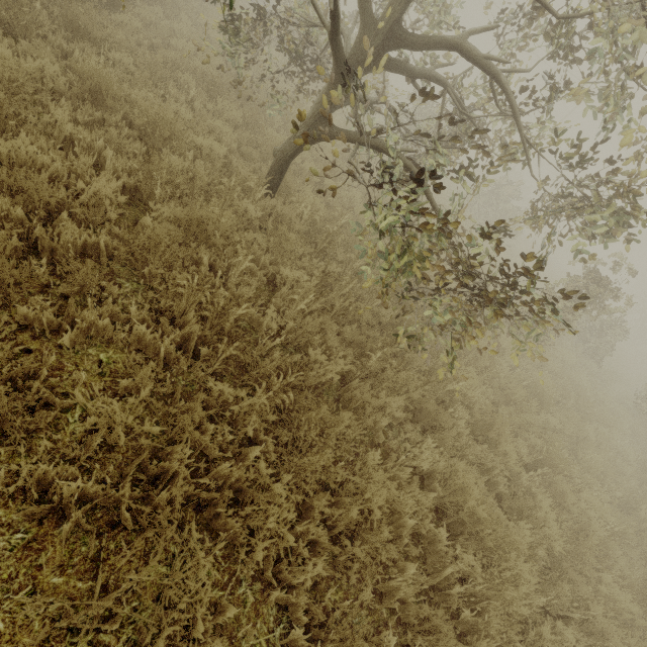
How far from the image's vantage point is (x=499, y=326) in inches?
163

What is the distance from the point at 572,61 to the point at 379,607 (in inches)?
270

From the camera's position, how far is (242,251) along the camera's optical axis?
12.5ft

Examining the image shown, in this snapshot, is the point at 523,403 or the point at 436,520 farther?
the point at 523,403

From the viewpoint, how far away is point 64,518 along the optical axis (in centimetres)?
218

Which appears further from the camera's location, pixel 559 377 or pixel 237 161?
pixel 559 377

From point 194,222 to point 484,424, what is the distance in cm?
541

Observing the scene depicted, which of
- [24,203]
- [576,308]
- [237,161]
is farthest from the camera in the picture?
[237,161]

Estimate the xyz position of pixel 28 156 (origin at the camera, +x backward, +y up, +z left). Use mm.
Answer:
(-3342, 1728, 3044)

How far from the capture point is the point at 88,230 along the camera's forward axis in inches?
130

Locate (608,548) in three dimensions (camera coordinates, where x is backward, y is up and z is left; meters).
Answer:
(-5.18, -3.60, -4.56)

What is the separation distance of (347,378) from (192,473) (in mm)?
2382

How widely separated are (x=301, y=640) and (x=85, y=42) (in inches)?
323

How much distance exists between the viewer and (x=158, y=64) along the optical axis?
6121 millimetres

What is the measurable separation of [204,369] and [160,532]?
144cm

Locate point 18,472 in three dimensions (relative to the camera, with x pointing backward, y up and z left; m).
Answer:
(-2.19, -1.01, 2.06)

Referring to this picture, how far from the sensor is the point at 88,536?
2.20m

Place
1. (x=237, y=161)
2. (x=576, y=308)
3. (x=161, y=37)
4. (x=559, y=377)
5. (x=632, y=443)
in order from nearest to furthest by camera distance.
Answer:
(x=576, y=308) → (x=237, y=161) → (x=161, y=37) → (x=559, y=377) → (x=632, y=443)

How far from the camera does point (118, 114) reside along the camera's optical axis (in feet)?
15.4

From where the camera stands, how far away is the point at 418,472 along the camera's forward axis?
14.1 ft

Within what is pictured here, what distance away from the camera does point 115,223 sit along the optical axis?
392cm

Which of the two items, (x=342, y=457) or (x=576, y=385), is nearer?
(x=342, y=457)
